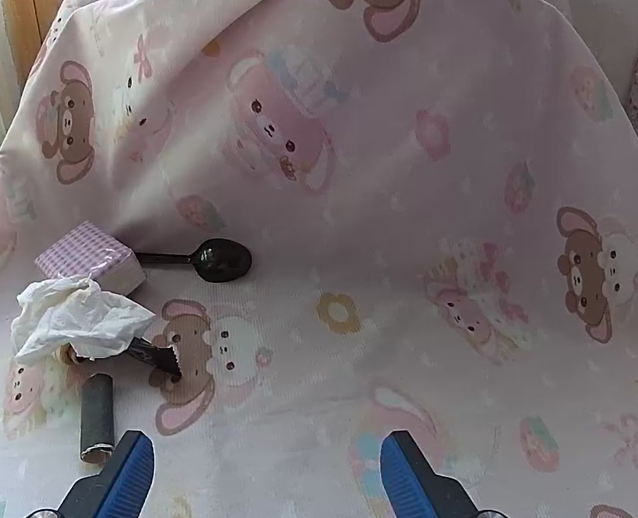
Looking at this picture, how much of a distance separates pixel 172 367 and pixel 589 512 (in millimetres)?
220

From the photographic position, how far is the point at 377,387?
200 mm

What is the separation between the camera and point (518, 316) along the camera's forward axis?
0.810 ft

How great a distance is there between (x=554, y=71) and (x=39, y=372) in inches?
13.83

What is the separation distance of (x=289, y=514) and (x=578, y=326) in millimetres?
218

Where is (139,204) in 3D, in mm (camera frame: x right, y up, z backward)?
(-124, 41, -274)

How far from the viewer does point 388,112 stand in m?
0.214

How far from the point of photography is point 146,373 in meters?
0.204

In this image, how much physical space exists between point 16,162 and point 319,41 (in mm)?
255

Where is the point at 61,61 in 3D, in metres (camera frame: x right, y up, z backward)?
(-0.194, 0.168, -0.262)

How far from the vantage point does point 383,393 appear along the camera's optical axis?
0.197 metres

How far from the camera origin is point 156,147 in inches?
10.28

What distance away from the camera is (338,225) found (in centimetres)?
25.5

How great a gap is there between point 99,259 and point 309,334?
0.139 meters

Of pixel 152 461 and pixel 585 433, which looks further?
pixel 585 433

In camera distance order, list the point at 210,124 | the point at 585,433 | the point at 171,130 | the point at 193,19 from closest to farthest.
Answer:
the point at 585,433 < the point at 193,19 < the point at 210,124 < the point at 171,130

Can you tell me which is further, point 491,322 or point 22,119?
point 22,119

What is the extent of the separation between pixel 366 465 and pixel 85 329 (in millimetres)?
154

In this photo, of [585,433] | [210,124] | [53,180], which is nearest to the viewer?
[585,433]

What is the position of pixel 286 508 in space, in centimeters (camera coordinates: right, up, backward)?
(-1.1, -9.9, -14.6)

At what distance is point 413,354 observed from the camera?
0.720 ft

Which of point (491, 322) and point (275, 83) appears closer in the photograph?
point (275, 83)

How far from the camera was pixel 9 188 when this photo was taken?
271mm
